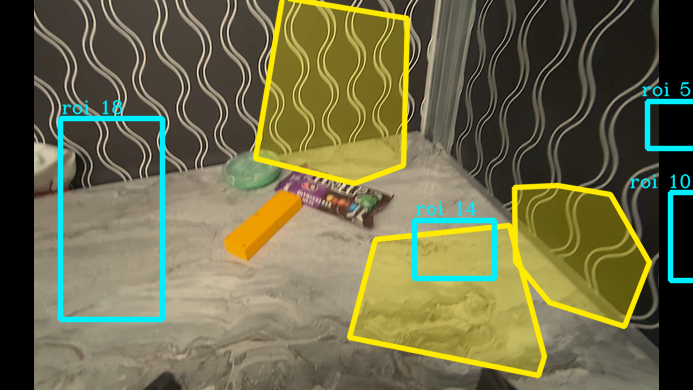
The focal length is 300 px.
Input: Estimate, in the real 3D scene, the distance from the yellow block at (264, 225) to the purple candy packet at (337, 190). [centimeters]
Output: Approximately 8.8 centimeters.
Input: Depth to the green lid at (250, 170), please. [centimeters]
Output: Approximately 37.6 centimeters.
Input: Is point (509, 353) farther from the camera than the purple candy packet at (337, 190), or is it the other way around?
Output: The purple candy packet at (337, 190).
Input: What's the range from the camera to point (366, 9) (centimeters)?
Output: Approximately 42.4 centimeters.
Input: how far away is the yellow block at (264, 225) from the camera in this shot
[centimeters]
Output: Approximately 29.8 centimeters.
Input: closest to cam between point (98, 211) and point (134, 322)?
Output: Point (134, 322).
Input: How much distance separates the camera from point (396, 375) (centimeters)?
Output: Approximately 19.5 centimeters.
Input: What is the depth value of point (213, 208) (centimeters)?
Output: Approximately 34.6 centimeters.
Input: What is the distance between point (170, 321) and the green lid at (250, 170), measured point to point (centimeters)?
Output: Approximately 19.3 centimeters.
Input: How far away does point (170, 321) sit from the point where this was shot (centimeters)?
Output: Approximately 22.9 centimeters.
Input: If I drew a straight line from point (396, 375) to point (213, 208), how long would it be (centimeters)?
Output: Approximately 26.2 centimeters.
